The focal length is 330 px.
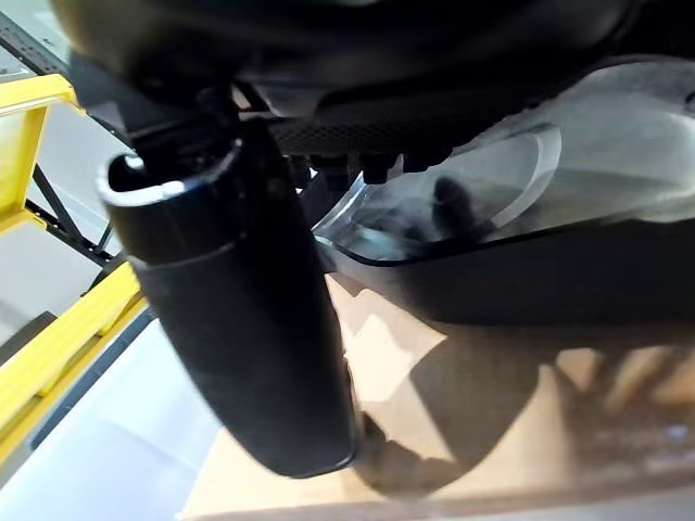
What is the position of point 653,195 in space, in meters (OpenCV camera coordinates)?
(0.076, -0.019, 0.081)

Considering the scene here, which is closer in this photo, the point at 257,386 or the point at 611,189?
the point at 257,386

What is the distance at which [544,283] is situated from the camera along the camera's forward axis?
0.263 ft

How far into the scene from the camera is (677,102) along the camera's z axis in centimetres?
9.3

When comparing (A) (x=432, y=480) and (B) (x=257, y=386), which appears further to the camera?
(A) (x=432, y=480)

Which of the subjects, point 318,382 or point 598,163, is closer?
point 318,382

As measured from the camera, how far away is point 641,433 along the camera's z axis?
0.238 feet

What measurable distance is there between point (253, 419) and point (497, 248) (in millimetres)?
67

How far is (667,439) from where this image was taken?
0.223 ft

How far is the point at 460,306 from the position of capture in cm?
9.7

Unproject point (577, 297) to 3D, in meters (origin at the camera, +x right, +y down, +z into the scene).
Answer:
(0.055, 0.006, 0.079)

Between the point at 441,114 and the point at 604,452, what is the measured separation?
0.081 meters

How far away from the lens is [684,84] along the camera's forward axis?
0.299ft

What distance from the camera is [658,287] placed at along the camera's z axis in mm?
67

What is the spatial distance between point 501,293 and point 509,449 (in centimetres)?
3.9

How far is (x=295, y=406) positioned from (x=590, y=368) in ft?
0.237

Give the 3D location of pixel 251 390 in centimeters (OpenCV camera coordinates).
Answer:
(-1.8, 2.2, 6.2)

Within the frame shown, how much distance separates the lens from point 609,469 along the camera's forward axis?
0.070 metres

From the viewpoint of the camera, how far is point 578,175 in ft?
0.333

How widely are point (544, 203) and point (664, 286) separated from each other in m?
0.045

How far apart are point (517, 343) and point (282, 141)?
8.5cm
